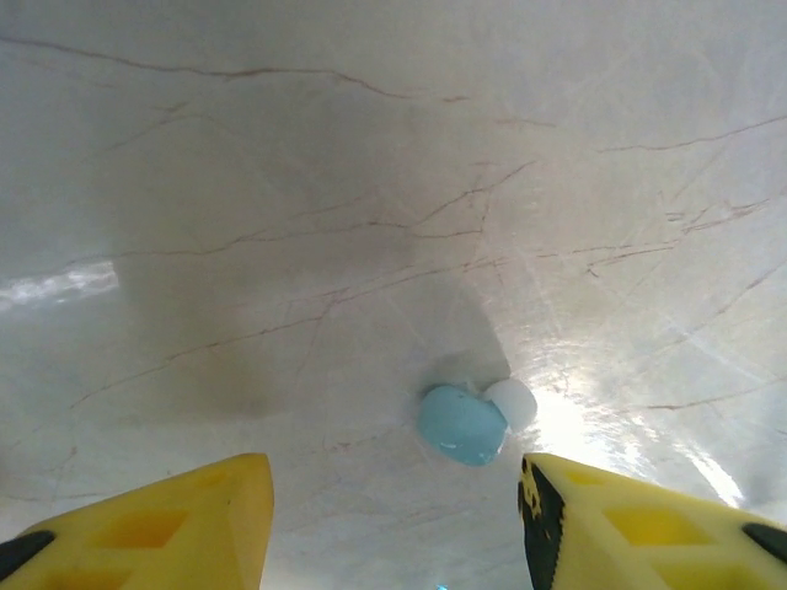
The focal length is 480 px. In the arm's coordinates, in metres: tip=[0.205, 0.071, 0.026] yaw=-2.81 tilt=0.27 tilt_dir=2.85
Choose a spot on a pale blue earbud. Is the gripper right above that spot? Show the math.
Pale blue earbud: pixel (461, 424)
Going straight down, the gripper lands at: (376, 407)
Gap right in the picture: about 0.016 m
Gap up in the picture: about 0.002 m
Picture right, in the arm's axes = (cos(yaw), sin(yaw)) = (cos(-2.81), sin(-2.81)) = (-0.946, -0.326)
Picture up, in the arm's axes = (-sin(yaw), cos(yaw)) = (0.326, -0.946)
Move = gap right * picture right + gap up * picture up = 0.016 * (-0.946, -0.326) + 0.002 * (0.326, -0.946) = (-0.014, -0.007) m
Goal = tip + move = (0.205, 0.071) + (-0.014, -0.007) = (0.191, 0.064) m
Length of the move = sqrt((-0.014)^2 + (-0.007)^2) = 0.016 m
Lined up (within 0.02 m)? 0.016 < 0.02, so yes
